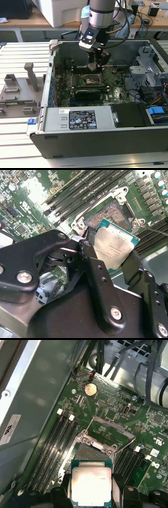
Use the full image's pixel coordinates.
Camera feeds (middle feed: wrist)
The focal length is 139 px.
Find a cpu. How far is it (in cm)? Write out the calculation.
Position in the image: (114, 245)
Edge pixels: (95, 232), (127, 257)
Apparent size = sqrt((127 - 95)**2 + (257 - 232)**2) = 41 px
Actual size ~ 4.3 cm
Distance from the camera = focal length * actual size / apparent size = 139 * 4.3 / 41 = 14.6 cm
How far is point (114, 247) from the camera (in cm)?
14.5
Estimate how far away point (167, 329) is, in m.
0.071
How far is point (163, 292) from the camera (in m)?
0.111
